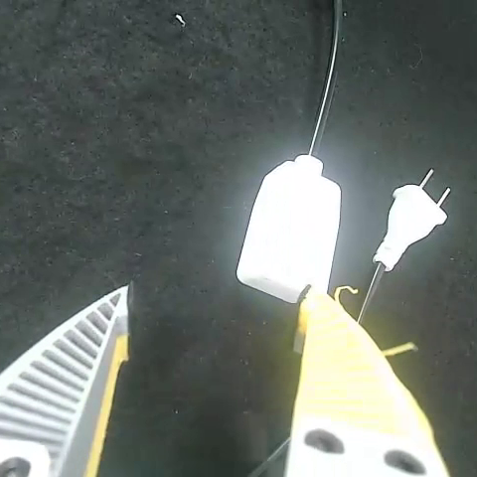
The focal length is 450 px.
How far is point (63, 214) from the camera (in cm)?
16.0
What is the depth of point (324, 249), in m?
0.167
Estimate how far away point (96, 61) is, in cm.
18.0
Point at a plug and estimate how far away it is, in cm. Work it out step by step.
Pixel: (416, 214)
Edges: (392, 203), (424, 238)
Size in pixels = √((424 − 392)² + (238 − 203)²) = 47 px
Real size ≈ 2.1 cm
Distance = focal length × real size ÷ size in pixels = 450 × 2.1 ÷ 47 = 20.1 cm
